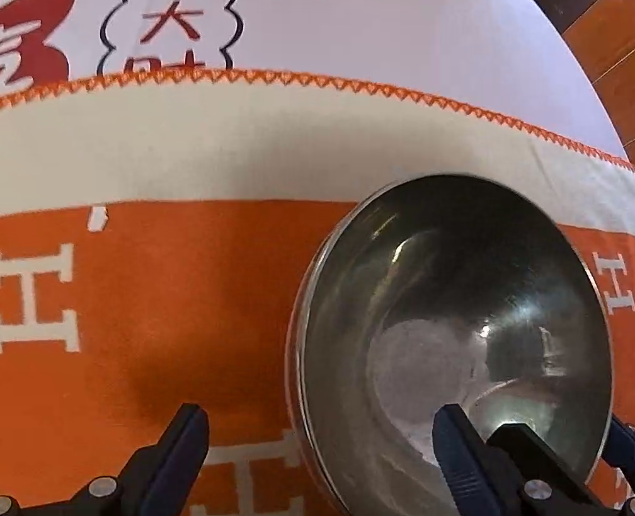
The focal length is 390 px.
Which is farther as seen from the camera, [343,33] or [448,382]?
[343,33]

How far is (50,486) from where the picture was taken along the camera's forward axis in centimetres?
10.5

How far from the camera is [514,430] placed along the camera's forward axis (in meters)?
0.099

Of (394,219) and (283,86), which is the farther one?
(283,86)

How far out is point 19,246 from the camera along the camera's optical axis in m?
0.132

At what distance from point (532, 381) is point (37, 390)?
19.7cm

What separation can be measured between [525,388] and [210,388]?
0.124m

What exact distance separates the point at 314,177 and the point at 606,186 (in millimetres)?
252

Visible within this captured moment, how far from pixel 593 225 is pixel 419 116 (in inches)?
5.94

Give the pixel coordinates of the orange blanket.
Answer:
[68, 357]

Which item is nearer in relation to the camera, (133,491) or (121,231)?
(133,491)

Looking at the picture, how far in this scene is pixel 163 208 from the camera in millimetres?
154

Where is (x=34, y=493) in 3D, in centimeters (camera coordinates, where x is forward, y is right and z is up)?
(10.1, -11.4, -8.8)

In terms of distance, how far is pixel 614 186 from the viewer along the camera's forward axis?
0.842 ft

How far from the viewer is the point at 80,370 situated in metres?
0.124

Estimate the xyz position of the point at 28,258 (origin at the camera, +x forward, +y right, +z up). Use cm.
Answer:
(13.2, -12.3, 0.4)

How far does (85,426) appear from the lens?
4.64 inches

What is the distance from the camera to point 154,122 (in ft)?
0.547
